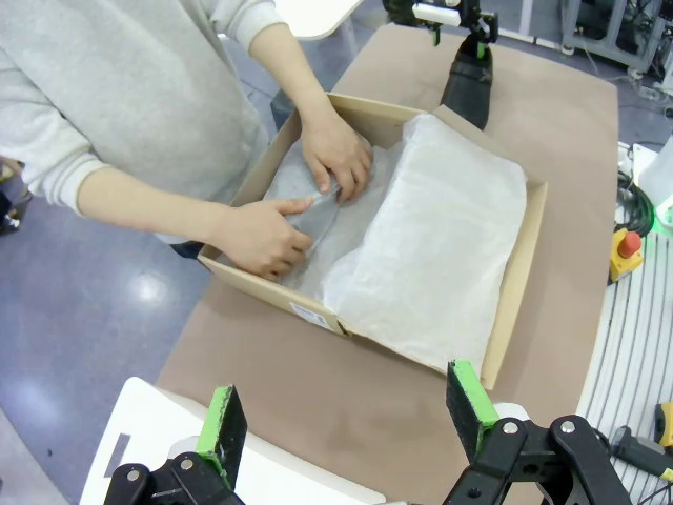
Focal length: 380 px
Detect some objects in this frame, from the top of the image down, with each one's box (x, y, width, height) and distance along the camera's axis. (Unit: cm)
cardboard box: [199, 95, 348, 294], 60.2 cm
white tissue paper: [322, 115, 205, 258], 46.9 cm
black cable coil: [614, 170, 40, 67], 61.3 cm
red emergency stop button: [617, 231, 24, 28], 52.8 cm

